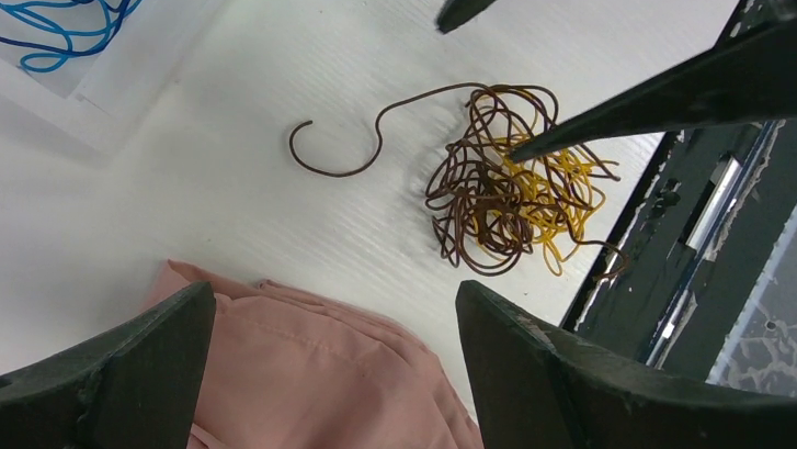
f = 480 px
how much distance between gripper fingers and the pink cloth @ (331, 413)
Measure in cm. 13
